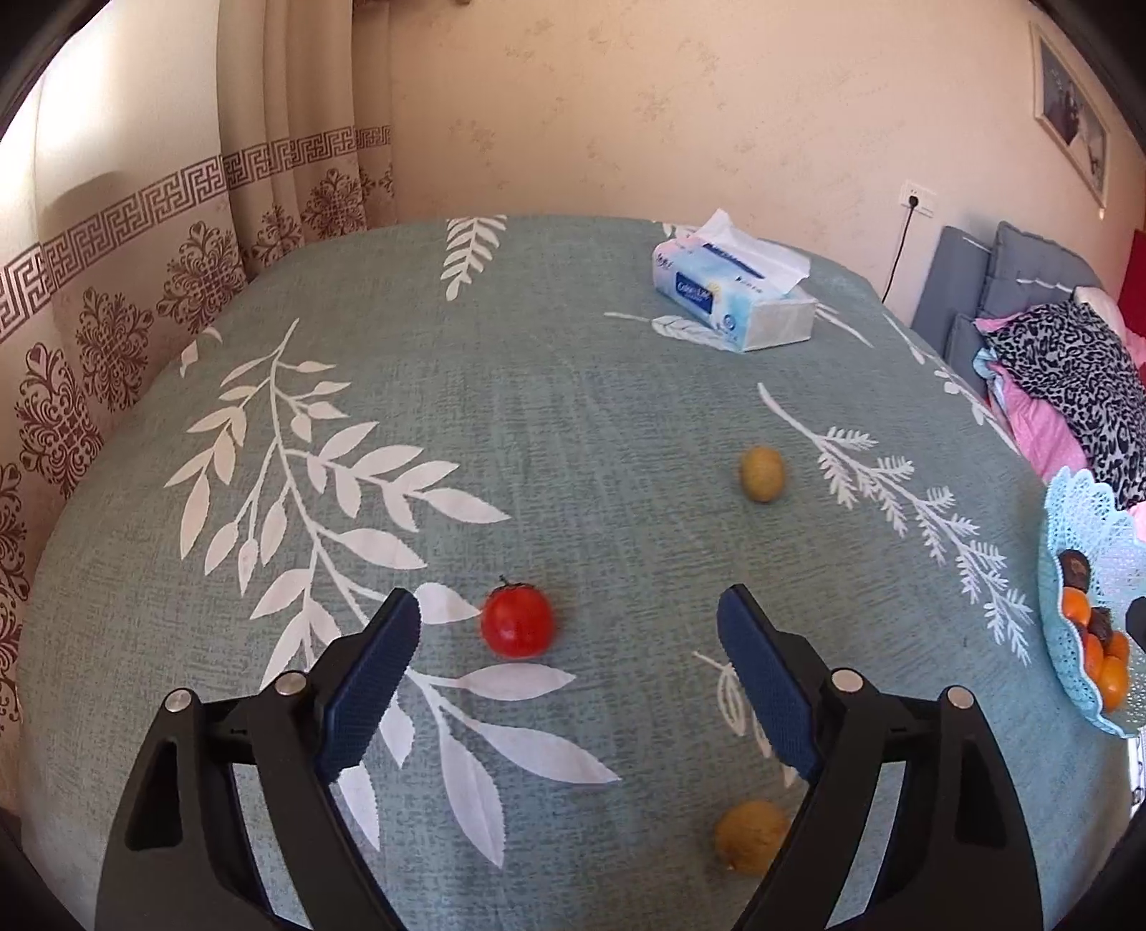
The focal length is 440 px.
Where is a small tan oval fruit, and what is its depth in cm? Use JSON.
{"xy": [761, 467], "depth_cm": 20.3}
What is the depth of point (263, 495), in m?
0.192
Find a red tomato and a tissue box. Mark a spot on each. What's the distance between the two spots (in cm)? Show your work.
Red tomato: at (519, 628), depth ≈ 14.4 cm
Tissue box: at (706, 279), depth ≈ 31.0 cm
Gap in the image plane ≈ 23.9 cm
Depth gap = 31.0 - 14.4 = 16.6 cm
Straight-line distance = sqrt(gap in the image plane^2 + depth gap^2) = sqrt(23.9^2 + 16.6^2) = 29.1 cm
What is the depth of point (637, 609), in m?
0.172
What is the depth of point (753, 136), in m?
0.801
